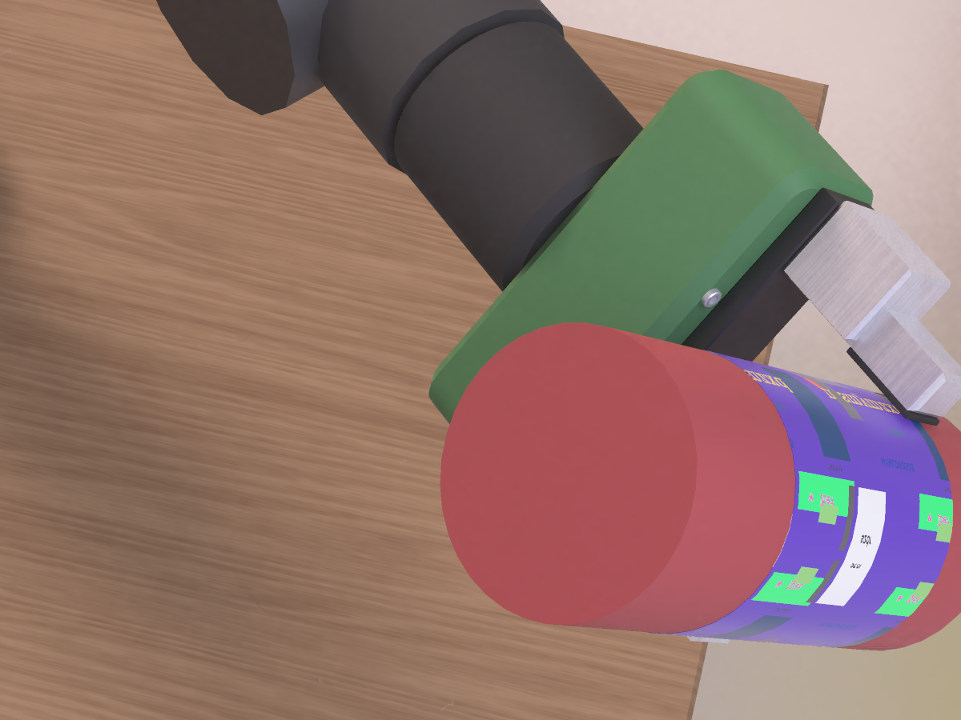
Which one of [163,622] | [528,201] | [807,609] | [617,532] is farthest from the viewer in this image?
[163,622]

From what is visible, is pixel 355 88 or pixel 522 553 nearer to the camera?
pixel 522 553

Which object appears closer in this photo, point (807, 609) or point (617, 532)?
point (617, 532)

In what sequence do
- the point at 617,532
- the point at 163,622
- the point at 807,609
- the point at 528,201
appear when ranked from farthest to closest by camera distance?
the point at 163,622
the point at 528,201
the point at 807,609
the point at 617,532

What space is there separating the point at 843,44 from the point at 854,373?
31.2 centimetres

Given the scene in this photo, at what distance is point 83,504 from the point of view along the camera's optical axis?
3.533 feet

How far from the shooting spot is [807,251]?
669 mm

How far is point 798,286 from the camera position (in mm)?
670

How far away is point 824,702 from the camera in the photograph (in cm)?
192.3

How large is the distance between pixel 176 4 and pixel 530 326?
0.501 feet

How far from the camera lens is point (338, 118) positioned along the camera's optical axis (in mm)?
1192

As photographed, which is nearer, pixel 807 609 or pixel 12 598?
pixel 807 609

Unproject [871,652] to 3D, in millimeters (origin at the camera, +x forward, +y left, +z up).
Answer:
(1948, -261, -196)

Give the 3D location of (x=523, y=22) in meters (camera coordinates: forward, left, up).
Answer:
(0.724, -0.011, 0.084)

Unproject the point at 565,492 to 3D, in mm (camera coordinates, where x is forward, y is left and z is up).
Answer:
(574, -17, -26)

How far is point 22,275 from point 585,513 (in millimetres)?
601

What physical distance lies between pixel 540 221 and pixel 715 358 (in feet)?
0.354

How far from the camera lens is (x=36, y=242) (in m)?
1.144

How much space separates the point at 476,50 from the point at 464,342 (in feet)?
0.238

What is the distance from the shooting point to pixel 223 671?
3.415 ft

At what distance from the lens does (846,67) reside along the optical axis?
2246 millimetres

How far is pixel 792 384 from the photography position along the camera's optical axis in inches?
24.26
